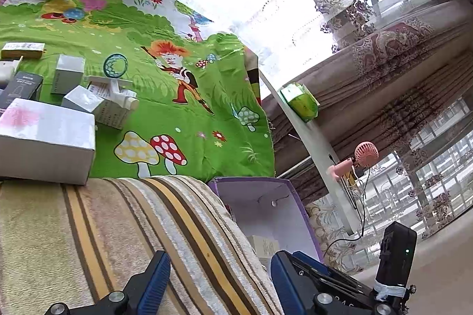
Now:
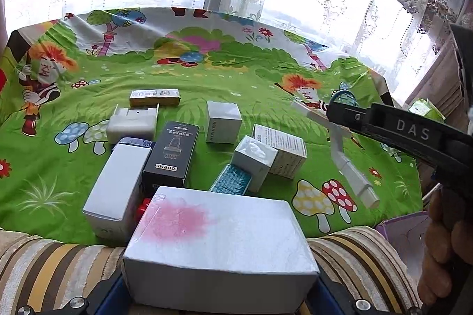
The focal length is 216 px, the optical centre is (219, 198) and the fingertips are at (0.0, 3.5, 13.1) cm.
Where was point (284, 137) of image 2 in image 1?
[117, 90]
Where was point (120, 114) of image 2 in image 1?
out of view
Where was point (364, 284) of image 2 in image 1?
[155, 211]
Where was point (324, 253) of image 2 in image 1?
[120, 185]
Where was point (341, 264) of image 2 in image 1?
[135, 193]
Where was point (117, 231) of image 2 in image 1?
out of view
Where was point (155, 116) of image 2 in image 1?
[14, 67]
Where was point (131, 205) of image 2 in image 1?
out of view
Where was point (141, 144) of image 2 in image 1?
out of view
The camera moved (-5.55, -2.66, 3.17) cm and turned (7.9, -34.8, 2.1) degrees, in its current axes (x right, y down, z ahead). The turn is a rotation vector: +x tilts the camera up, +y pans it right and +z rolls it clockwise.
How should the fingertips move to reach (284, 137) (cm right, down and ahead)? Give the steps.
In image 1: (117, 90)
Lens distortion: too large to triangulate
Depth by eye ≈ 25.0 cm
Right of the camera ≈ 8.1 cm
Down from the camera ≈ -7.6 cm
Offset = (right, down, depth) − fingertips = (8.1, -7.6, 25.0) − (0.0, 3.5, 13.1) = (8.1, -11.1, 11.9) cm
Would the fingertips close on that exact spot? no
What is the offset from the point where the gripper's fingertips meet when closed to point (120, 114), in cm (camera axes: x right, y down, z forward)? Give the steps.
In image 1: out of view, so can't triangulate
Depth by eye ≈ 26.6 cm
Right of the camera ≈ -14.0 cm
Down from the camera ≈ -11.9 cm
Offset = (right, down, depth) − fingertips = (-14.0, -11.9, 26.6) − (0.0, 3.5, 13.1) = (-14.0, -15.4, 13.5) cm
Would the fingertips close on that exact spot? no
